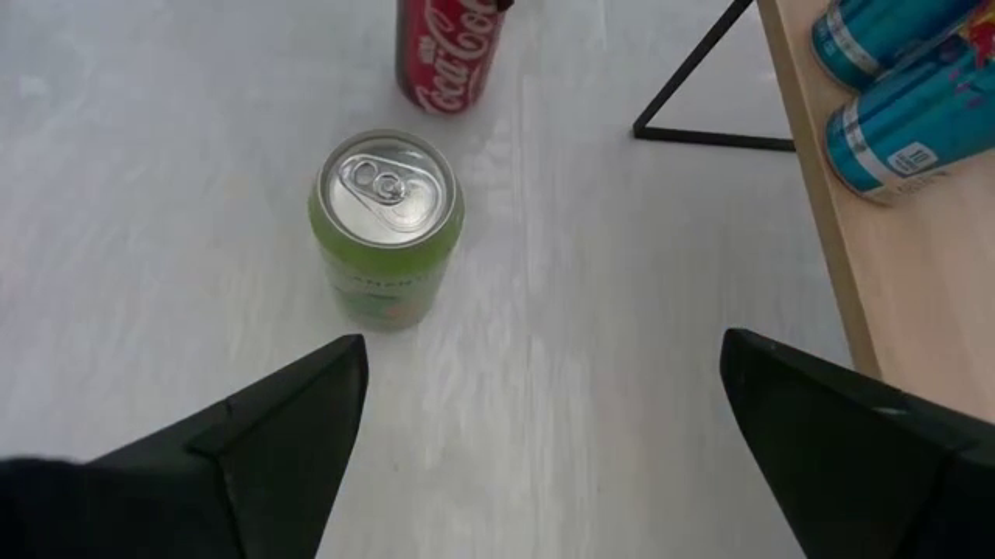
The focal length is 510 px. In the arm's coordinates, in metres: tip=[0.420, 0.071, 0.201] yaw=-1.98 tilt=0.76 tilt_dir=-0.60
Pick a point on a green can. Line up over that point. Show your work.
Green can: pixel (389, 218)
Going straight down, the gripper lands at: (453, 441)
Gap right in the image ≈ -0.041 m
Gap up in the image ≈ 0.077 m
Image right, in the arm's axes = (cos(yaw), sin(yaw)) = (cos(-1.98), sin(-1.98)) = (-0.398, -0.917)
Image up, in the arm's axes = (-sin(yaw), cos(yaw)) = (0.917, -0.398)
Move = gap right × image right + gap up × image up = -0.041 × (-0.398, -0.917) + 0.077 × (0.917, -0.398) = (0.087, 0.007) m
Goal = tip + move = (0.420, 0.071) + (0.087, 0.007) = (0.507, 0.078) m
Length of the move = √(0.087² + 0.007²) = 0.087 m
Lined up before the move (within 0.02 m)? 0.087 ≥ 0.02, so no
